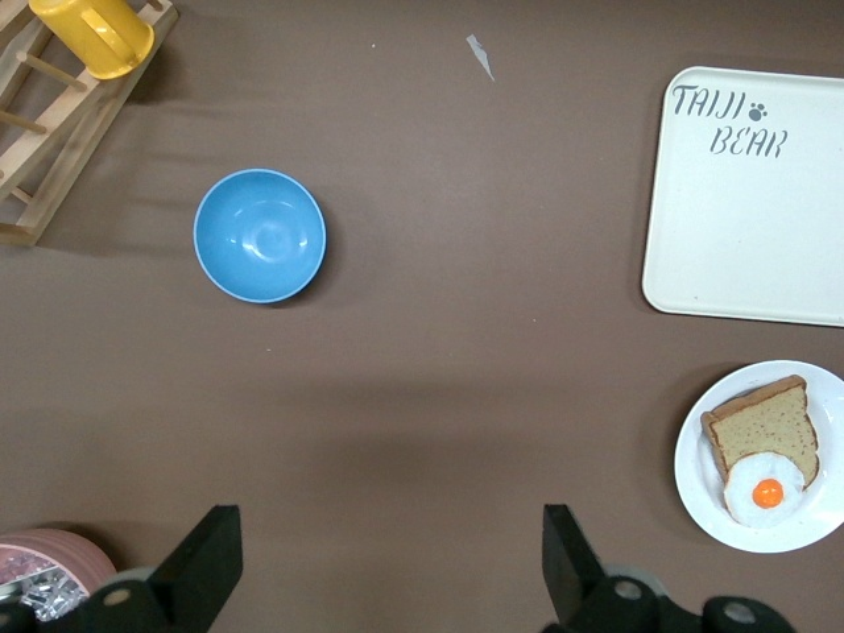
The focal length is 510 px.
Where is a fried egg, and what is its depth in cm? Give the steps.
Location: (762, 491)
Endpoints: (724, 490), (802, 490)
Size in pixels = 802 − 724 = 78 px
Actual size ≈ 8.5 cm
Distance from the camera = focal length × actual size ÷ size in pixels = 510 × 8.5 ÷ 78 = 55.6 cm
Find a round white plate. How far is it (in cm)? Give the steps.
Location: (819, 514)
Endpoints: (759, 364), (759, 551)
Size in pixels = 551 − 364 = 187 px
Actual size ≈ 21.4 cm
Distance from the camera = focal length × actual size ÷ size in pixels = 510 × 21.4 ÷ 187 = 58.4 cm
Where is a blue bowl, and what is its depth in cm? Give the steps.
Location: (259, 224)
Endpoints: (259, 169), (259, 302)
Size in pixels = 302 − 169 = 133 px
Actual size ≈ 13.8 cm
Distance from the camera = focal length × actual size ÷ size in pixels = 510 × 13.8 ÷ 133 = 52.9 cm
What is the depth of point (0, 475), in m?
0.602
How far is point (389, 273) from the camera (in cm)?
57.6
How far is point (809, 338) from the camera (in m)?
0.577
